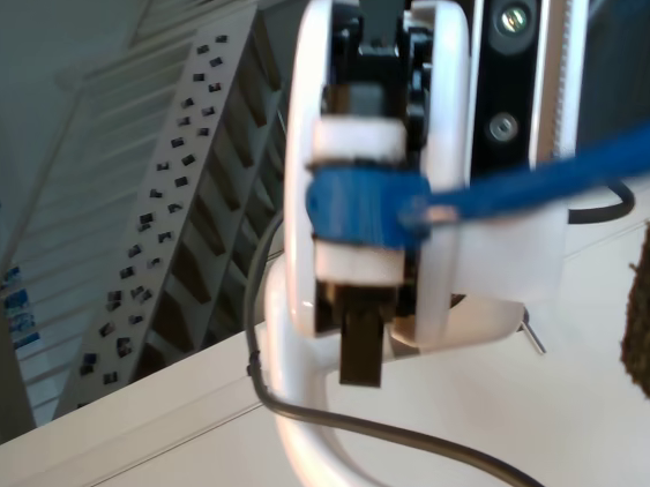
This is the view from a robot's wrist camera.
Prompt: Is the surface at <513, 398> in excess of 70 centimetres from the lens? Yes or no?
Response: Yes.

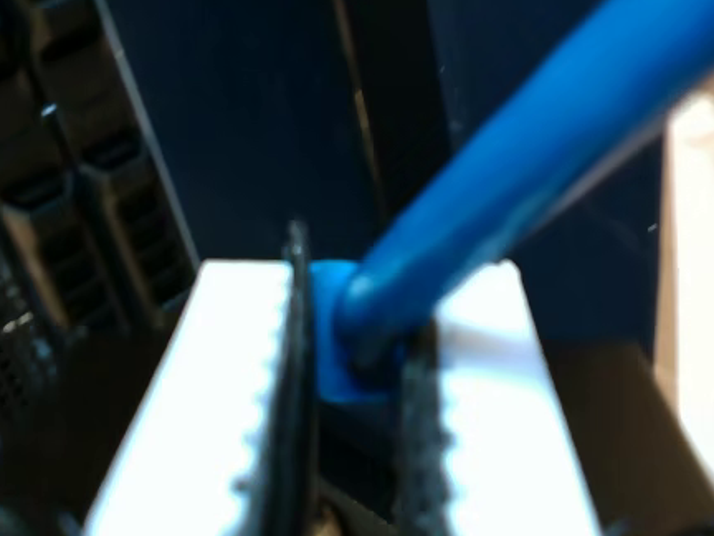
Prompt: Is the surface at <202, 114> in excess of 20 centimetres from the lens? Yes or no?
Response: Yes.

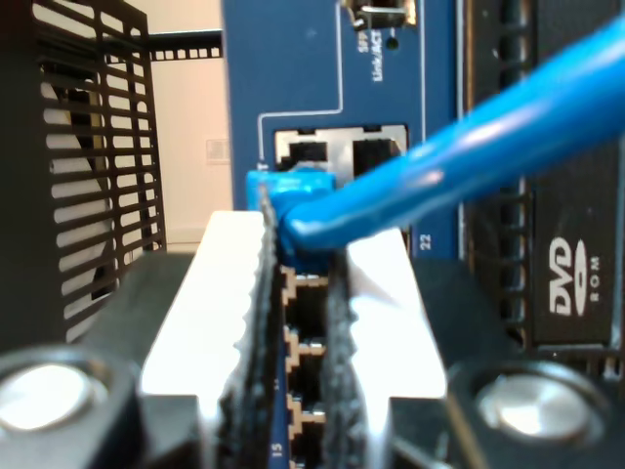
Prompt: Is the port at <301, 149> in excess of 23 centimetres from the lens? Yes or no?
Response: No.

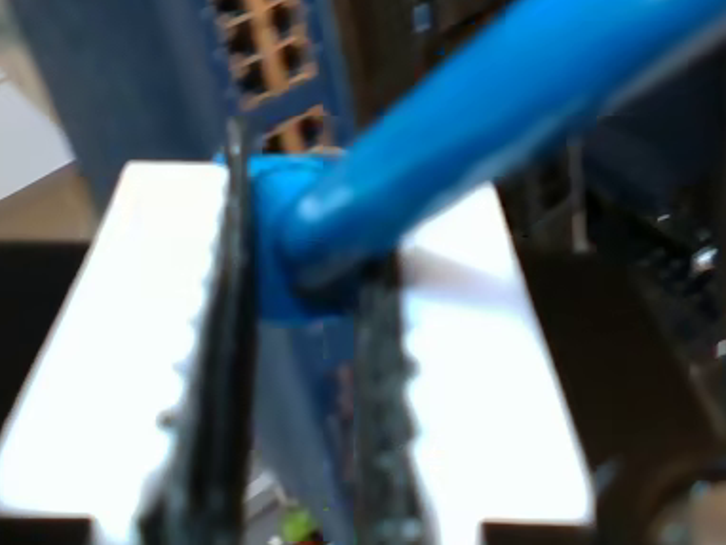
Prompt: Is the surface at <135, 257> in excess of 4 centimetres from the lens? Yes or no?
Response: Yes.

